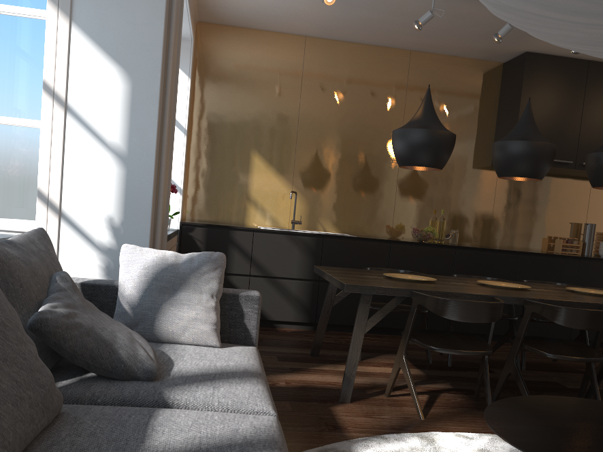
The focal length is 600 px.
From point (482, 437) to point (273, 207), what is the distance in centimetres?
355

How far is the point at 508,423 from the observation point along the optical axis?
5.79 ft

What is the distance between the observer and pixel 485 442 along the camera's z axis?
288 cm

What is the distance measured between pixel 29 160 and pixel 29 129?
1.00m

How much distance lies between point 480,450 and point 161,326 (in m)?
1.59

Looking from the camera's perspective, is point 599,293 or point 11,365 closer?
point 11,365

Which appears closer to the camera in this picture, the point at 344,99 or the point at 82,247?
the point at 82,247

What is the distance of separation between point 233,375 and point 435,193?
4508mm

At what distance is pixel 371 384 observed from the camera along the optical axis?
150 inches

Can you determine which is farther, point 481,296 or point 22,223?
point 481,296

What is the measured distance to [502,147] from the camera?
156 inches

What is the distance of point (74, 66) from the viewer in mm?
3043

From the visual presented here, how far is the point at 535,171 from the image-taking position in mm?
3921

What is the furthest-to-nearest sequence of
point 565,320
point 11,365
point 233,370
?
point 565,320 → point 233,370 → point 11,365

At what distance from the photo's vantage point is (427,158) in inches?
150

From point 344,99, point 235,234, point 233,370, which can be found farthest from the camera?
point 344,99

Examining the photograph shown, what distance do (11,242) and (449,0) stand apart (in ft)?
12.7

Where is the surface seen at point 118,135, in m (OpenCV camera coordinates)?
(-0.92, -0.46, 3.08)

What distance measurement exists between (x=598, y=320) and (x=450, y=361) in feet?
4.71

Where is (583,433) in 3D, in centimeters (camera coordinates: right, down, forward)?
(83, 61, 173)

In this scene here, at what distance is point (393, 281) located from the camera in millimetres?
3774

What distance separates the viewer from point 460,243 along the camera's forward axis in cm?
634

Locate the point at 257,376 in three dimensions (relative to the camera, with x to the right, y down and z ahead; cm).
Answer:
(-17, 57, 224)
